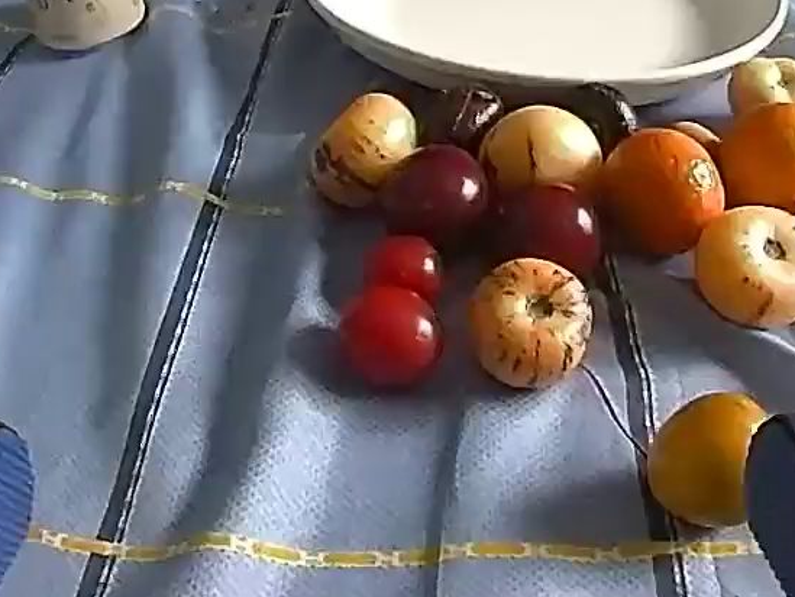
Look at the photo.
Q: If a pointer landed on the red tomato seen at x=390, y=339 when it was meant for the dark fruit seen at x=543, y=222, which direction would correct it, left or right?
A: Right
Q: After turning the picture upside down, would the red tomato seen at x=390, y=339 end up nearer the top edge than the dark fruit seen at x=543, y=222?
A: Yes
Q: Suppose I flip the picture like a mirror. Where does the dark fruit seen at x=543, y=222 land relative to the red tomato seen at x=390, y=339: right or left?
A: Left
